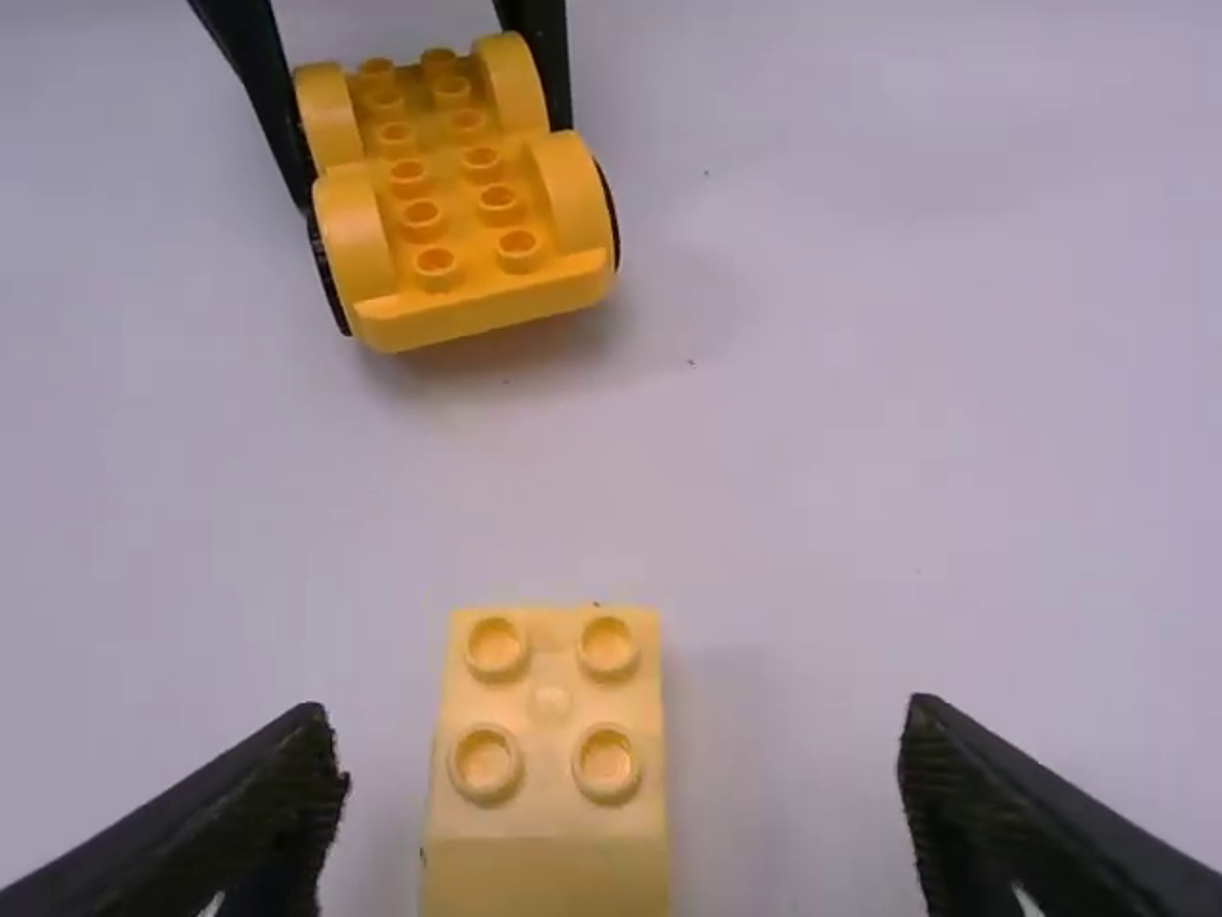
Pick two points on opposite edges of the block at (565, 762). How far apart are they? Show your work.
True span: about 3.1 cm
Opposite edges: (432, 762), (665, 762)
Span in pixels = 665 - 432 = 233 px
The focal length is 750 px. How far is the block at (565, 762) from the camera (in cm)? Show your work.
Distance = focal length * true span / span in pixels = 750 * 3.1 / 233 = 10.0 cm
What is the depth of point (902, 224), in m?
0.201
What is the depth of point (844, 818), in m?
0.115
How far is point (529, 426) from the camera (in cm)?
16.1
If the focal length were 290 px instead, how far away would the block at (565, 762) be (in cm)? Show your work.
Distance = focal length * true span / span in pixels = 290 * 3.1 / 233 = 3.9 cm
